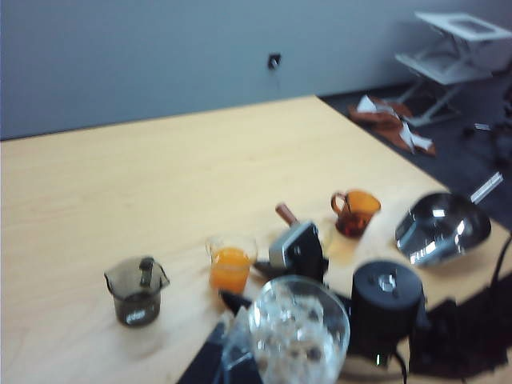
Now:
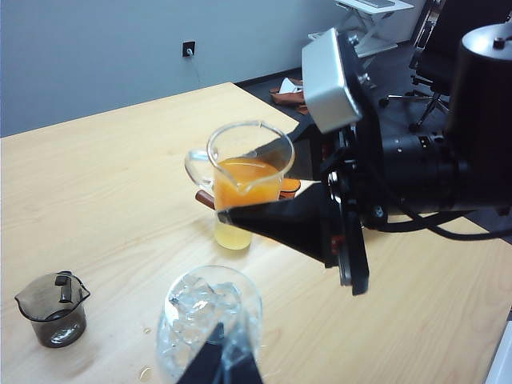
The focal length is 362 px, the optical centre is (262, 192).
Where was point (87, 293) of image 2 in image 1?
[166, 281]
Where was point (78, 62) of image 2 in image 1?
[172, 65]
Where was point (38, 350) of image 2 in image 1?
[114, 327]
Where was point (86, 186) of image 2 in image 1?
[173, 180]
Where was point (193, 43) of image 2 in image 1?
[279, 56]
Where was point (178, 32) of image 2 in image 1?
[265, 44]
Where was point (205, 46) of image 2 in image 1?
[288, 57]
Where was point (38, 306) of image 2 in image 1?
[121, 285]
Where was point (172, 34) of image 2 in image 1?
[259, 46]
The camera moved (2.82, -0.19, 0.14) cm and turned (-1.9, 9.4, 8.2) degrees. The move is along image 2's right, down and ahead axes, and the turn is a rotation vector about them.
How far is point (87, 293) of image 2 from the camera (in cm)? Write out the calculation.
Same point in image 1: (166, 281)
Lens distortion: small
Corrected for the turn = (166, 281) rotated by (1.9, -9.4, -8.2) degrees = (114, 291)
Disparity in x = 114 - 87 = 27 px
Pixels from centre = 114 - 262 = -148 px
Depth = (focal length * move right - pixels from centre * move ahead) / disparity = (362 * 2.82 - (-148) * 0.14) / 27 = (1020.84 - (-20.72)) / 27 = 1041.56 / 27 = 38.6 cm
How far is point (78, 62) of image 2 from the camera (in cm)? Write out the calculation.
Same point in image 1: (172, 65)
Lens distortion: small
Corrected for the turn = (172, 65) rotated by (1.9, -9.4, -8.2) degrees = (84, 63)
Disparity in x = 84 - 78 = 6 px, too small to triangulate
Depth: about 182.0 cm
